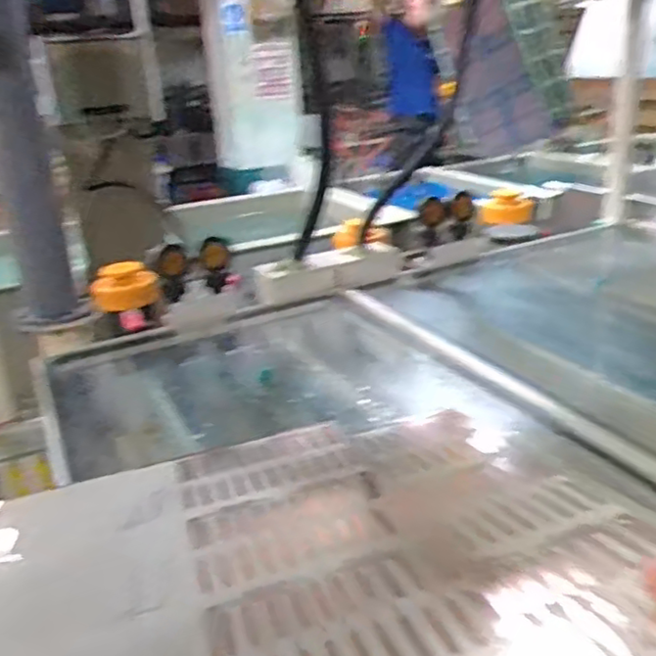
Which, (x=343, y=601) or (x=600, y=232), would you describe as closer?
(x=343, y=601)

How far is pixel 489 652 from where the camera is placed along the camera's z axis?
0.434 metres

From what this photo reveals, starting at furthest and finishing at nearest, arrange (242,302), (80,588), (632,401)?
(242,302), (632,401), (80,588)

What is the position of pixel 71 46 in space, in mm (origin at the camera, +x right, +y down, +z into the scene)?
(-817, -898, 2105)

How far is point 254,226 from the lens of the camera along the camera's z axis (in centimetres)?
287.8

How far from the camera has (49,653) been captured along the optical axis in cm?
52.6

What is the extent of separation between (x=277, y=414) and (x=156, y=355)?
334 millimetres

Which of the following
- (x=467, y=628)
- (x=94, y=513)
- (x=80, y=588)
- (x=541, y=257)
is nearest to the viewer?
(x=467, y=628)

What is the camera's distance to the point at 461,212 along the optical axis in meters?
1.622

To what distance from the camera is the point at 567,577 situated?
51.0cm

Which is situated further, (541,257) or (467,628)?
(541,257)

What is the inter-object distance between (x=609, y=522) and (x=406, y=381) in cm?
48.6

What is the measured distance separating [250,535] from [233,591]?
0.328ft

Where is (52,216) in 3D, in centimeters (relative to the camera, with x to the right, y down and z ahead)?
(-63.0, -25.4, 150.7)

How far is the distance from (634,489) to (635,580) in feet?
1.096

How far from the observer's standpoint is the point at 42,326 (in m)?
1.218

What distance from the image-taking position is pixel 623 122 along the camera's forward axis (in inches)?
66.94

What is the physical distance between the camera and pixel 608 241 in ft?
5.863

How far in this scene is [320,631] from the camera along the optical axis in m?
0.486

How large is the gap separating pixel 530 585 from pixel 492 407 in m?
0.472

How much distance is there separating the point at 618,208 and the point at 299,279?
92.5 centimetres

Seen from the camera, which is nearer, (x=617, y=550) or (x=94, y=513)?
(x=617, y=550)

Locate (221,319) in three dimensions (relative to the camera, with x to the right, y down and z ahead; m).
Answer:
(-0.206, -0.016, 1.279)
